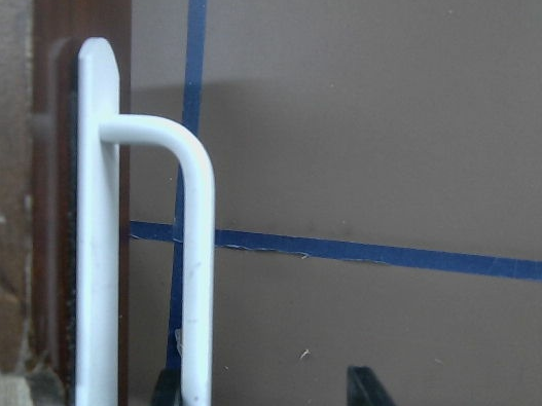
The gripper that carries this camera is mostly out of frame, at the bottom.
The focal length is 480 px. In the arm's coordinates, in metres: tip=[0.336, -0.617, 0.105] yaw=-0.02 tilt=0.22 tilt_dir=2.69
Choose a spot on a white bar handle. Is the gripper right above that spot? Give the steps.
White bar handle: pixel (104, 130)
Where the gripper would land: (291, 324)
Gap right in the picture ≈ -0.040 m
Gap up in the picture ≈ 0.085 m
Picture right, in the arm's axes = (cos(yaw), sin(yaw)) = (cos(-0.02), sin(-0.02)) = (1.000, -0.020)
Picture up, in the arm's axes = (-sin(yaw), cos(yaw)) = (0.020, 1.000)
Move = gap right · picture right + gap up · picture up = -0.040 · (1.000, -0.020) + 0.085 · (0.020, 1.000) = (-0.038, 0.086) m
New position = tip + move = (0.336, -0.617) + (-0.038, 0.086) = (0.298, -0.531) m
Length of the move = √((-0.038)² + 0.086²) = 0.094 m
Lined up (within 0.02 m)? 0.094 ≥ 0.02, so no
